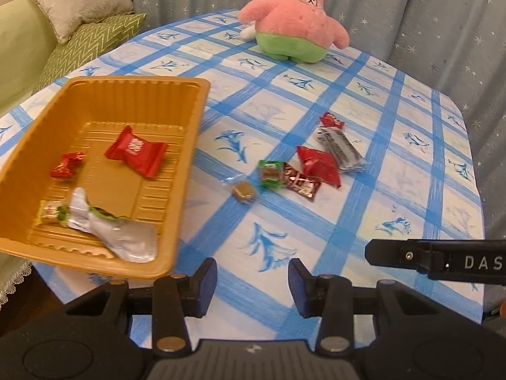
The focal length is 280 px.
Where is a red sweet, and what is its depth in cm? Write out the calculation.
Position in the image: (328, 120)
Edge pixels: (321, 115), (341, 129)
Span in the image = √((341 − 321)² + (129 − 115)²) = 24 px
Real span ≈ 3.8 cm
Distance = focal length × real span / span in the image = 280 × 3.8 / 24 = 44.3 cm
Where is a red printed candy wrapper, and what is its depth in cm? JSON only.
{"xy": [143, 155], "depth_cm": 29.8}
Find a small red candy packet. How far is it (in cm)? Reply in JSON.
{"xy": [72, 160], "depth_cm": 28.7}
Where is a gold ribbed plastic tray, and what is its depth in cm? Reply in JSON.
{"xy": [87, 114], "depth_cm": 34.3}
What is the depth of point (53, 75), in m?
0.811
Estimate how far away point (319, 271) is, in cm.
26.5
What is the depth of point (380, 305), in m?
0.079
